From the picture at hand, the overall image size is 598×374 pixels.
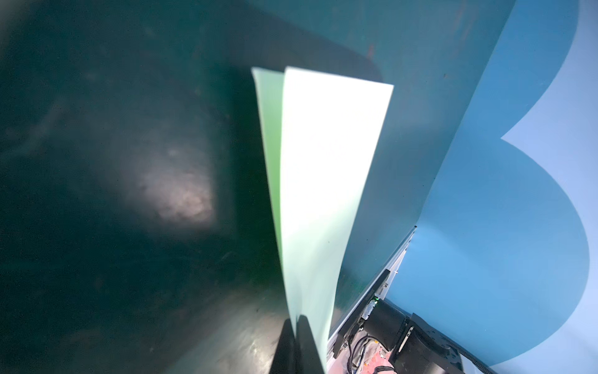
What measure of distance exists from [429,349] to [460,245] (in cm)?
30.2

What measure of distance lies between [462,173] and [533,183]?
110 millimetres

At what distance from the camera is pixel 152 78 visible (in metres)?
0.040

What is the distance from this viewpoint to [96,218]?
42mm

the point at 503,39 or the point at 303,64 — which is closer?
the point at 303,64

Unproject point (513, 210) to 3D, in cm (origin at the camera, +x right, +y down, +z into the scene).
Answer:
(44.9, 2.3, 43.2)

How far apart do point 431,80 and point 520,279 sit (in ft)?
1.810

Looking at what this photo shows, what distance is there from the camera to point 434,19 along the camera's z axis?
0.122 meters

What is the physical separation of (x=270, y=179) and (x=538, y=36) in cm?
54.6

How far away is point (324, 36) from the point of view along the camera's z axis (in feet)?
0.210

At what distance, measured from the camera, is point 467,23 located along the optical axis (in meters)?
0.180

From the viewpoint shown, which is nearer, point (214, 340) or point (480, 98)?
point (214, 340)

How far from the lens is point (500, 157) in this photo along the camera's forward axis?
41.8cm

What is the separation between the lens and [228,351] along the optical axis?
103 millimetres

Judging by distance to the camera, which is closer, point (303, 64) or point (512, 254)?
point (303, 64)

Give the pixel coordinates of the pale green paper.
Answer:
[323,181]

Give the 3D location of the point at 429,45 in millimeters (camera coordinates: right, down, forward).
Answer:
(84, -90, 132)

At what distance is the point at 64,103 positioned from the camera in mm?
33
